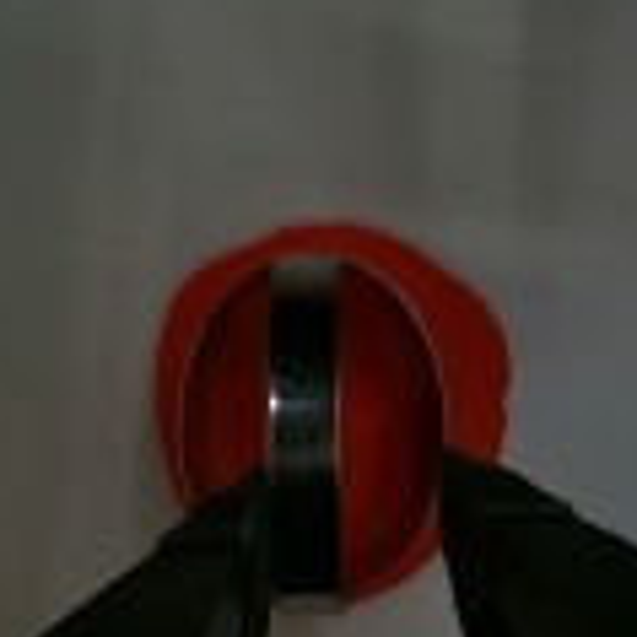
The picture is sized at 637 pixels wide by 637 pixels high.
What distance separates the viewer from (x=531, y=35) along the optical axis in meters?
0.243

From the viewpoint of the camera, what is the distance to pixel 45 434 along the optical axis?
0.768 feet

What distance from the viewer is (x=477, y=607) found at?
0.123 metres

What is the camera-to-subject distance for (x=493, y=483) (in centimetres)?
12.5

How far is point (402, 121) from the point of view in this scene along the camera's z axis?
0.239m

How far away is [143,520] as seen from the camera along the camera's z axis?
0.761 feet

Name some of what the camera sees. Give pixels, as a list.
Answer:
- dough (218,369)
- cutter (315,412)

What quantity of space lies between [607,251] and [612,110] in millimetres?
30

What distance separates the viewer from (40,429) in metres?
0.234

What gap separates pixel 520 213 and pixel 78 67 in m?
0.128

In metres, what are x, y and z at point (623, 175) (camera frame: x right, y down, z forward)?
(0.085, -0.030, 0.239)

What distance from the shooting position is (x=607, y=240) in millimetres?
238

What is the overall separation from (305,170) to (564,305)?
77mm

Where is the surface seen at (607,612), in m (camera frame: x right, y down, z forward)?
(0.030, 0.023, 0.088)
